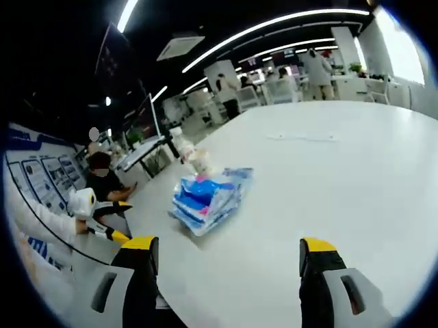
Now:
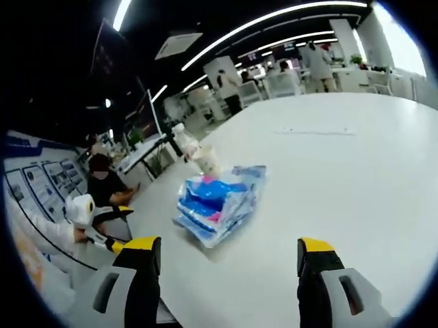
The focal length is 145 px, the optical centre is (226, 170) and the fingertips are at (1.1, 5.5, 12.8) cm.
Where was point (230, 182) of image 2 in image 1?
[220, 182]
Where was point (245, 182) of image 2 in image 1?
[233, 182]
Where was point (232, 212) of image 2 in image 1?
[219, 207]
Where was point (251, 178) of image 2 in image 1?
[239, 179]
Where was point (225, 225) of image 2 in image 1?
[212, 217]
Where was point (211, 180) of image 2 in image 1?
[203, 179]
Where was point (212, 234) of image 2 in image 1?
[201, 225]
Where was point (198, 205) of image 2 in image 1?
[191, 200]
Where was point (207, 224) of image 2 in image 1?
[197, 216]
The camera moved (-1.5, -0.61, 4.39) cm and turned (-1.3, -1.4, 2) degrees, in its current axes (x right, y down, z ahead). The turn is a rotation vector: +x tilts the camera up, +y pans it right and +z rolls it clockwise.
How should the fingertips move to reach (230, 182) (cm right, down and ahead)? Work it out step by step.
Match in image 1: (220, 182)
Lens distortion: small
With the camera's turn undone = (220, 182) rotated by (1.3, 1.4, -2) degrees = (224, 179)
Parallax in x = 224 − 230 = -6 px, too small to triangulate
Depth by eye ≈ 34.8 cm
Right of the camera = (x − centre x) × depth / focal length = (230 − 226) × 34.8 / 145 = 1.0 cm
Down from the camera = (y − centre y) × depth / focal length = (182 − 170) × 34.8 / 145 = 2.9 cm
From the fingertips = (right, down, depth) − fingertips = (1.0, 2.9, 34.8) − (1.1, 5.5, 12.8) = (-0.1, -2.6, 22.0) cm
Would the fingertips close on that exact spot? no
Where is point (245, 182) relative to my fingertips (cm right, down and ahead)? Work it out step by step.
Match in image 1: (233, 182)
Lens distortion: small
With the camera's turn undone = (233, 182) rotated by (1.3, 1.4, -2) degrees = (237, 178)
Parallax in x = 237 − 245 = -8 px, too small to triangulate
Depth by eye ≈ 32.8 cm
Right of the camera = (x − centre x) × depth / focal length = (245 − 226) × 32.8 / 145 = 4.3 cm
Down from the camera = (y − centre y) × depth / focal length = (182 − 170) × 32.8 / 145 = 2.7 cm
From the fingertips = (right, down, depth) − fingertips = (4.3, 2.7, 32.8) − (1.1, 5.5, 12.8) = (3.2, -2.8, 20.0) cm
Would the fingertips close on that exact spot? no
